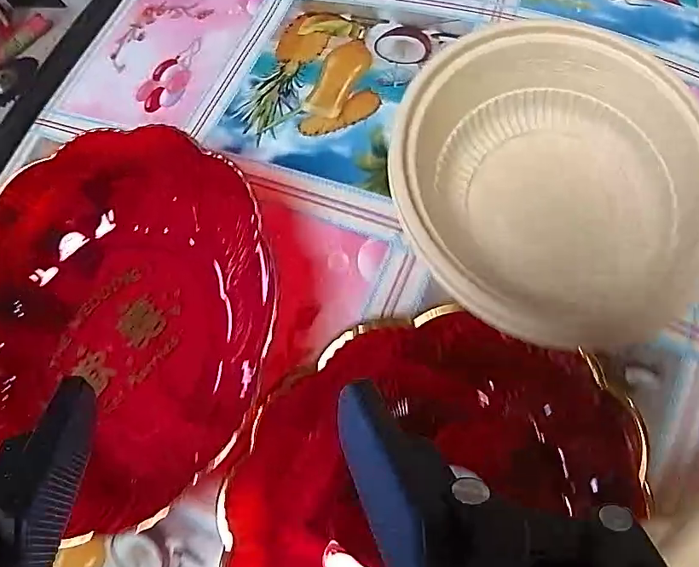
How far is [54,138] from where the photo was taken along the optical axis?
0.319 m

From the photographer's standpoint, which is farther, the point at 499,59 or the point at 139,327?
the point at 139,327

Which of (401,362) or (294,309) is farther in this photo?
(294,309)

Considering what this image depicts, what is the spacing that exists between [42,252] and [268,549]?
0.675ft

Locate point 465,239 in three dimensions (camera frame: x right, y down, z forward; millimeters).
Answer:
(52, -19, 230)

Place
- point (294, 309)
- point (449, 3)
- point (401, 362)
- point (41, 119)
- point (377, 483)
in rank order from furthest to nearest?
1. point (41, 119)
2. point (449, 3)
3. point (294, 309)
4. point (401, 362)
5. point (377, 483)

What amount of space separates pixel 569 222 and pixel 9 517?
233 millimetres

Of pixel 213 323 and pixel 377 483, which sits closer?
pixel 377 483

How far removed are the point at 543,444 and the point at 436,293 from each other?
0.263 ft

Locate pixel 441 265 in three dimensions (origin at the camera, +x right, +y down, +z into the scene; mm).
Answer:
(32, -6, 183)

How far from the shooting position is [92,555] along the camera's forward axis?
0.688 feet

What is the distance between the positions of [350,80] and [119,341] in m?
0.191

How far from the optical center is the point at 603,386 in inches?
6.87

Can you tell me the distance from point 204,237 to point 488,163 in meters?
0.146

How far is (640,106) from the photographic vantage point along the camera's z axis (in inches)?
8.17

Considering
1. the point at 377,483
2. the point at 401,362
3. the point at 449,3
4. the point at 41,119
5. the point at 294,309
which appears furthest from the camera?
the point at 41,119

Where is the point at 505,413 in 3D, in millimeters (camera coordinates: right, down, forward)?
(65, 52, 201)

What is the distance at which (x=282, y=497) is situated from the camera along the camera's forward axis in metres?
0.204

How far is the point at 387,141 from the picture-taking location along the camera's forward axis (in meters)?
0.261

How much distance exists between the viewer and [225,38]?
0.314 metres

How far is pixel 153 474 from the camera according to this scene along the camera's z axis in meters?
0.220

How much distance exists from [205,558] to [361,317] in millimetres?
128

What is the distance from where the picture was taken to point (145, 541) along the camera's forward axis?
210 millimetres
